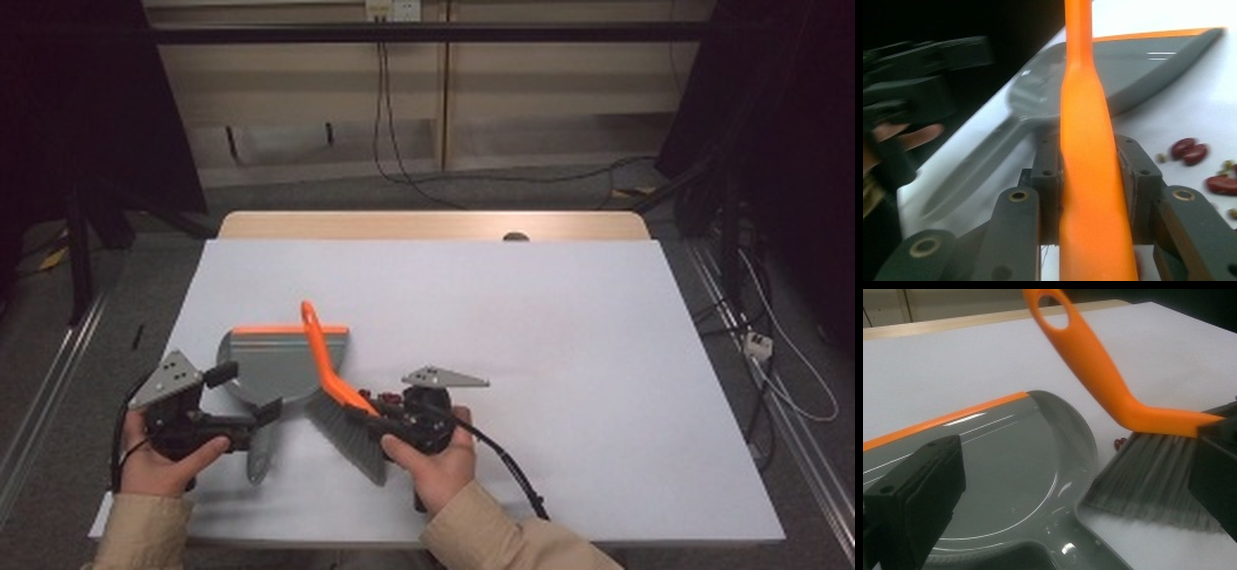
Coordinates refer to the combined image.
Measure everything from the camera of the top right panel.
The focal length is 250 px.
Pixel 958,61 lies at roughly 21.7 cm from the camera.
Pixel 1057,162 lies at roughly 8.4 cm from the camera.
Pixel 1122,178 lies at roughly 8.2 cm from the camera.
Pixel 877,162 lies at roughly 21.3 cm from the camera.
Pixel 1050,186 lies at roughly 7.4 cm from the camera.
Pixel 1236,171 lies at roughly 11.7 cm from the camera.
